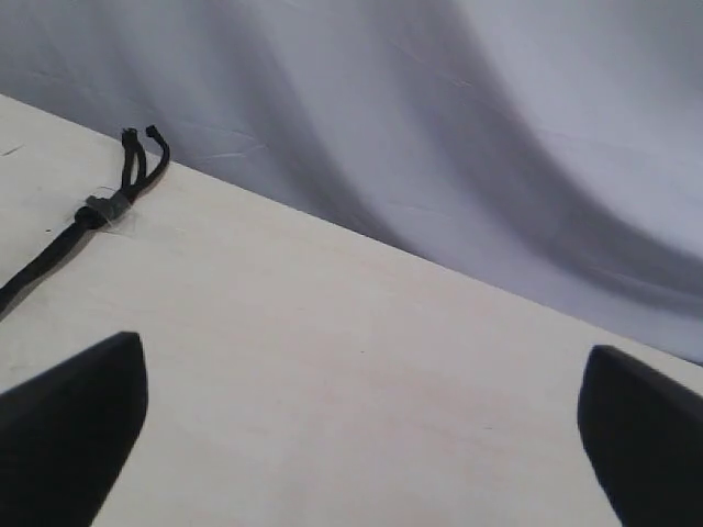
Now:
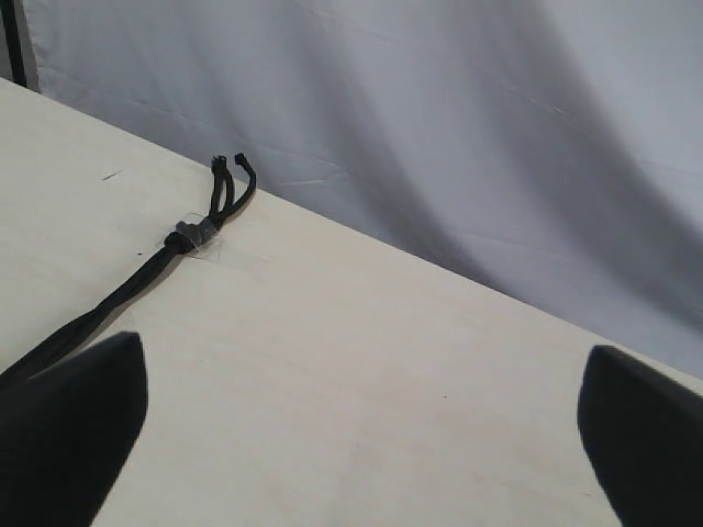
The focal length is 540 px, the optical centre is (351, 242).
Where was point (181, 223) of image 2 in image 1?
[92, 197]
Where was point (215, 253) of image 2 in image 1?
[130, 226]
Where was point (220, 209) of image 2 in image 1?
[132, 182]
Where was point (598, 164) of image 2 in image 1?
[498, 132]
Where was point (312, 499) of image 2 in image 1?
[237, 452]
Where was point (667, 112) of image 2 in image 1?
[557, 83]
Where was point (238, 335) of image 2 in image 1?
[158, 306]
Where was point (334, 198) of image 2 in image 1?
[252, 170]
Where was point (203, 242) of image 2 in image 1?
[116, 216]
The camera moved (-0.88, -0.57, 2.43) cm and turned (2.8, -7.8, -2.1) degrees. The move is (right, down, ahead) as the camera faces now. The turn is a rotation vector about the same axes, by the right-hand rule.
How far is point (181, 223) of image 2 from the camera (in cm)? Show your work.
In image 1: (92, 197)
Lens distortion: small
Without the rotation = (92, 197) rotated by (-2.8, 7.8, 2.1) degrees = (179, 218)
Parallax in y = 218 - 223 = -5 px, too small to triangulate
Depth by eye ≈ 52.9 cm
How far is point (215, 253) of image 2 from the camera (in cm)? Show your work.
In image 1: (130, 226)
Lens distortion: small
Without the rotation = (130, 226) rotated by (-2.8, 7.8, 2.1) degrees = (212, 246)
Parallax in y = 246 - 253 = -7 px, too small to triangulate
Depth by eye ≈ 54.3 cm
